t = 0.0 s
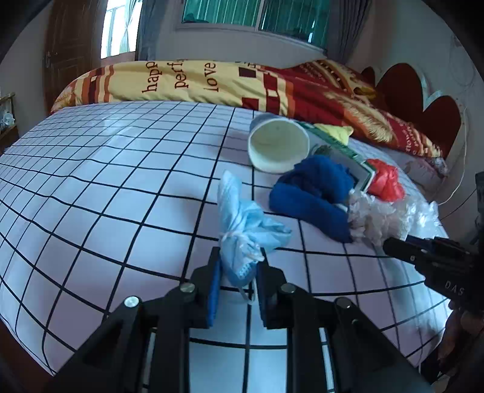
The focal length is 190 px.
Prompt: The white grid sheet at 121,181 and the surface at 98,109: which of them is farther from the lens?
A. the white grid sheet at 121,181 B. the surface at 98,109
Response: B. the surface at 98,109

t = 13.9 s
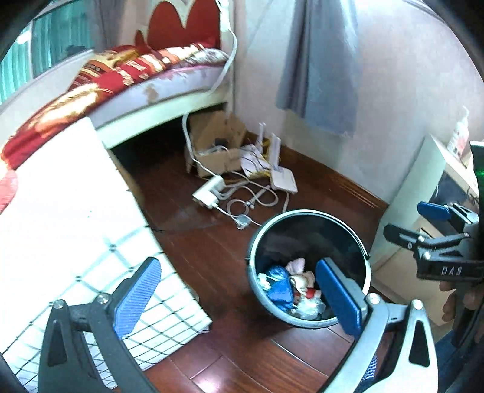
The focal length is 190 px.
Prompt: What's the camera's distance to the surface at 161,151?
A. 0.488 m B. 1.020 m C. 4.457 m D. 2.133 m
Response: B. 1.020 m

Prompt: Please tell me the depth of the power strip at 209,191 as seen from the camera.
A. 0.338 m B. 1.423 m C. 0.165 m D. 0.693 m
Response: D. 0.693 m

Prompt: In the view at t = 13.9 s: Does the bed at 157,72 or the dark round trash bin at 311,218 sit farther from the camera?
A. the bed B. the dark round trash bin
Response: A. the bed

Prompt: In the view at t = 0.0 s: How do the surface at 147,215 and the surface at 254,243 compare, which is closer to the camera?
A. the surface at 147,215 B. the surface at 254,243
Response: B. the surface at 254,243

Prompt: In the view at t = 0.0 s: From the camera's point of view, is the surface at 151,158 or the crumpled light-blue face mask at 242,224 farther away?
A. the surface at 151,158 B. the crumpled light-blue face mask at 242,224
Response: A. the surface at 151,158

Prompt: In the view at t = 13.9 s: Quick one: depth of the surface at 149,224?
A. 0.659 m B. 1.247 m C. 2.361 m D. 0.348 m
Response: A. 0.659 m

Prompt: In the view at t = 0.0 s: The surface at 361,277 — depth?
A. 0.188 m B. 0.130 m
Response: B. 0.130 m

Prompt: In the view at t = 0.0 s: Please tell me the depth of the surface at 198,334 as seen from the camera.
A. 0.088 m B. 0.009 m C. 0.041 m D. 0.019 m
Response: A. 0.088 m

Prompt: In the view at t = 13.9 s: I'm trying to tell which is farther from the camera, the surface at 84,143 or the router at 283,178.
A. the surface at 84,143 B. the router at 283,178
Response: B. the router at 283,178

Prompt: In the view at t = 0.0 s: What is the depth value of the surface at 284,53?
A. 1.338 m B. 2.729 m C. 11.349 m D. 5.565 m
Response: A. 1.338 m

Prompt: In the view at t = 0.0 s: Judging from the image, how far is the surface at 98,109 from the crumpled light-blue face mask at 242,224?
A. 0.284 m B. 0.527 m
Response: B. 0.527 m

